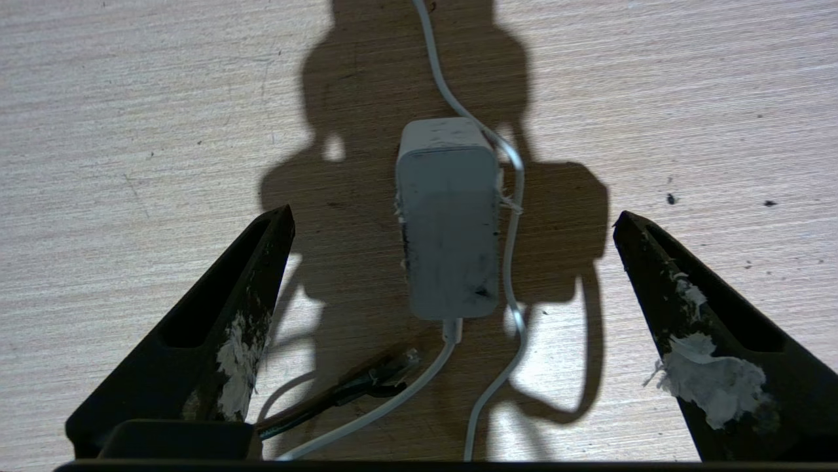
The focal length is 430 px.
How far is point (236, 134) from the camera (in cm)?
17.5
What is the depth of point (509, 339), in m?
0.19
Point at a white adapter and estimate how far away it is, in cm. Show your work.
Pixel: (446, 164)
Edges: (400, 219), (498, 217)
Apparent size = √((498 - 400)² + (219 - 217)²) = 98 px
Actual size ≈ 2.8 cm
Depth = focal length × actual size / apparent size = 430 × 2.8 / 98 = 12.3 cm
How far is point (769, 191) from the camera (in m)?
0.18
